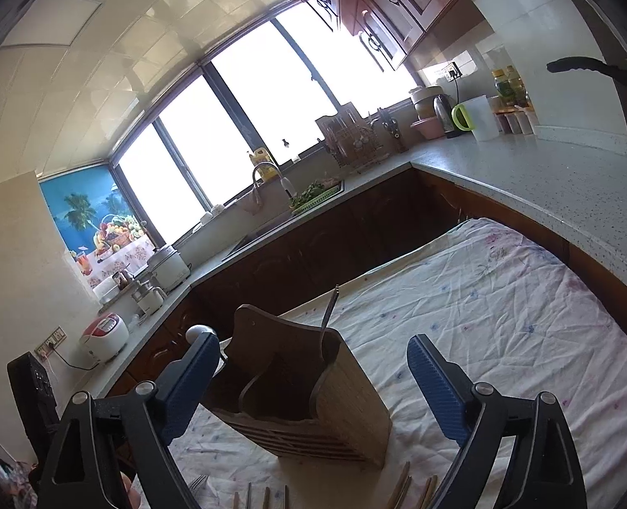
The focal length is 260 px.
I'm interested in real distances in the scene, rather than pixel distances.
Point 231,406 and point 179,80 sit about 236.5 centimeters from each other.
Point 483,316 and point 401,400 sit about 14.8 centimeters from each other.
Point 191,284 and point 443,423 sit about 163.5 centimeters from each other.
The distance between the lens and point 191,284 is 148.4 centimeters.
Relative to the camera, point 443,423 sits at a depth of 6.9 centimeters.
